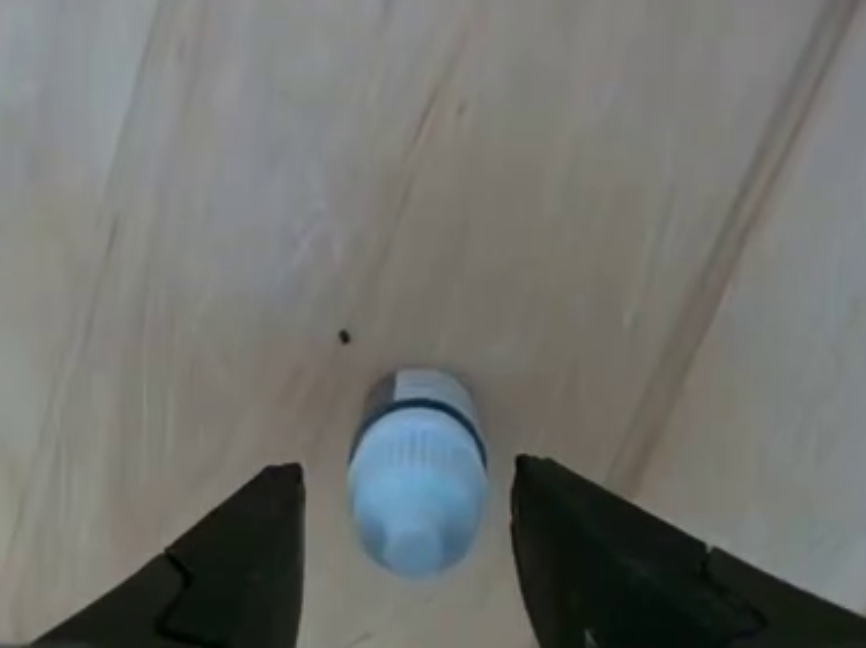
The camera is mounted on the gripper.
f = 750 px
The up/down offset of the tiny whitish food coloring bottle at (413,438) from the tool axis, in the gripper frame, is 1.1cm up.
